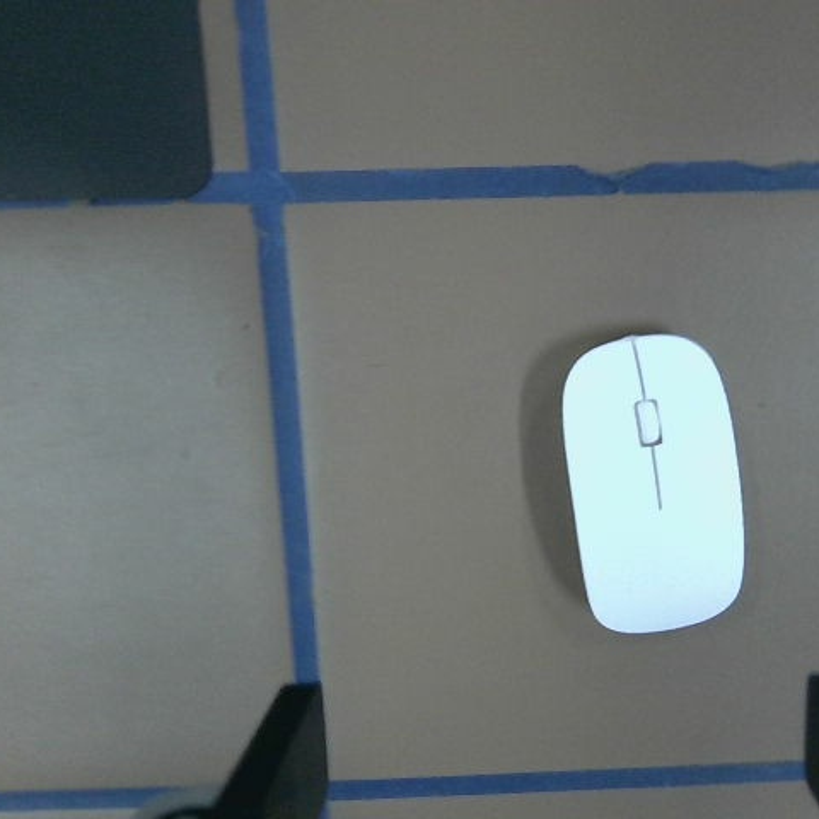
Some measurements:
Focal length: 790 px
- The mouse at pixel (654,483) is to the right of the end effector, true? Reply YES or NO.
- YES
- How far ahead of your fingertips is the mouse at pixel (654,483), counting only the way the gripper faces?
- About 12.3 cm, forward only.
